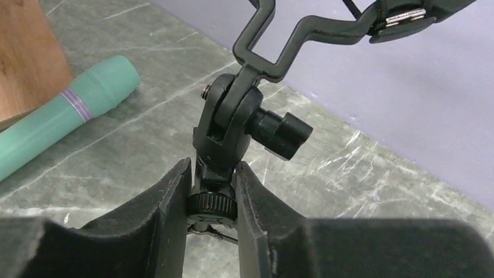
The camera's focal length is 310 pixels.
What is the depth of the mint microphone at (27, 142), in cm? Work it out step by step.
True size ~ 3.3 cm
Edge pixels: (15, 124), (36, 156)
Apparent size = sqrt((36 - 15)**2 + (156 - 124)**2) = 38 px
Distance = focal length * true size / apparent size = 310 * 3.3 / 38 = 26.9 cm
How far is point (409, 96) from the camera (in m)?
0.28
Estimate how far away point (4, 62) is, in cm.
32.3
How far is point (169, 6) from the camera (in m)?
0.40
